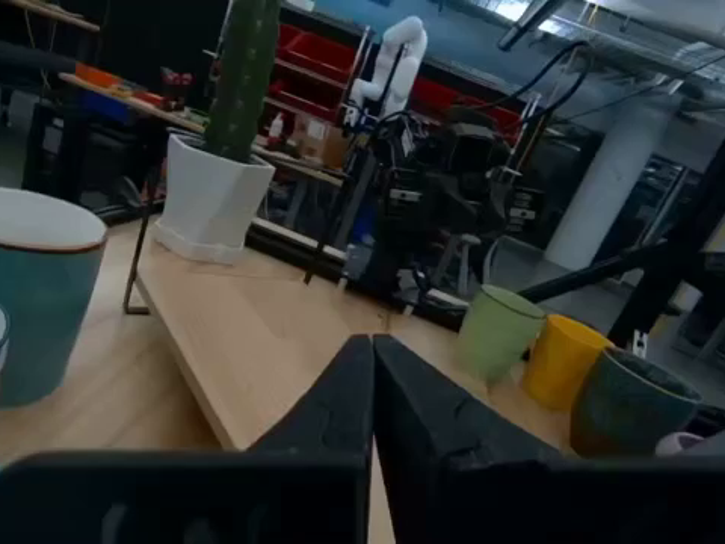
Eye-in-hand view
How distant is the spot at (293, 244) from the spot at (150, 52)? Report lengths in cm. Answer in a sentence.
Measured point to point, the spot at (150, 52) and the spot at (293, 244) are 352 cm apart.

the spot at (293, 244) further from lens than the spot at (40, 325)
Yes.

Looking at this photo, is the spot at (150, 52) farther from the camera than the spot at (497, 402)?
Yes.

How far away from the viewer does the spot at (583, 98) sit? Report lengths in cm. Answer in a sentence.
From where the picture was taken, the spot at (583, 98) is about 481 cm away.

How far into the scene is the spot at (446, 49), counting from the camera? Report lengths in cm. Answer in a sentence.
The z-distance from the camera to the spot at (446, 49) is 478 cm.

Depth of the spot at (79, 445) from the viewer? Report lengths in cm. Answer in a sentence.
The picture puts the spot at (79, 445) at a depth of 28 cm.

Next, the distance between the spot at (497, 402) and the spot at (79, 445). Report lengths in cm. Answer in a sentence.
The direct distance between the spot at (497, 402) and the spot at (79, 445) works out to 44 cm.

